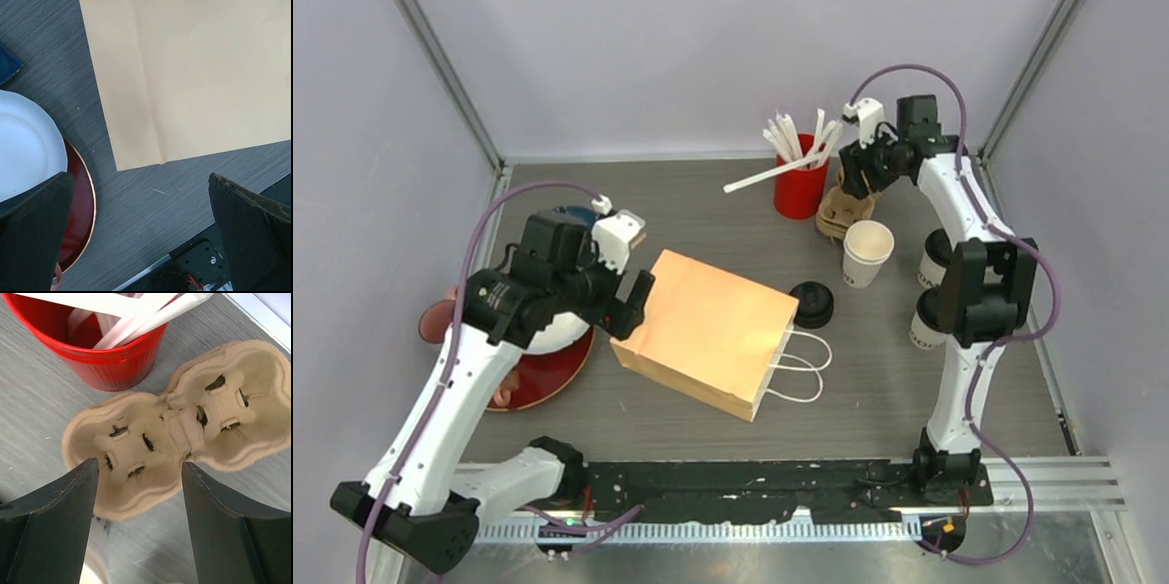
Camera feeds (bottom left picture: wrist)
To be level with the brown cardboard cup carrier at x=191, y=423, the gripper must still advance 0.066 meters.
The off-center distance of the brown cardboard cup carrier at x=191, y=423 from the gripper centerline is 0.046 meters right.
